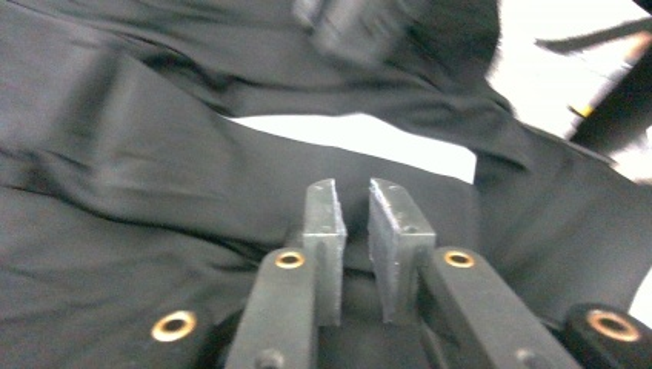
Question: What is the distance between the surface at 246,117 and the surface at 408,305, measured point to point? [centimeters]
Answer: approx. 10.9 cm

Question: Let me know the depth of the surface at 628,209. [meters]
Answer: approx. 0.203 m

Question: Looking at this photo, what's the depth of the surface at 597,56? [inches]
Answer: approx. 44.4 in

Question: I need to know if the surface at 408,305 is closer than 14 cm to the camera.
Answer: yes

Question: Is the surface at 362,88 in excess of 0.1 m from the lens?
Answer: yes

